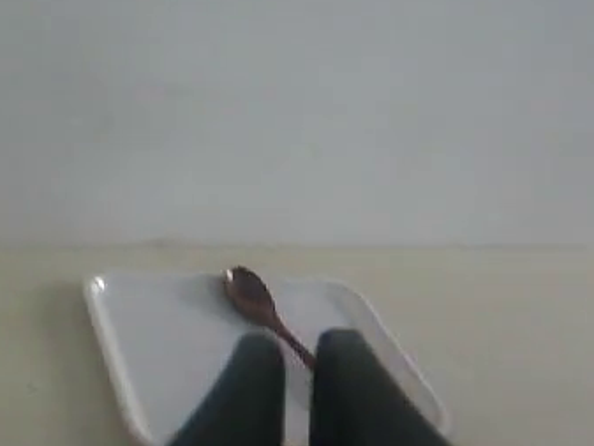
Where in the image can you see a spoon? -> column 254, row 298
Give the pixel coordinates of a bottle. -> I can't spot any bottle.
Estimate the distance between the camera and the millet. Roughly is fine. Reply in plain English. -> No millet in view, so I can't say.
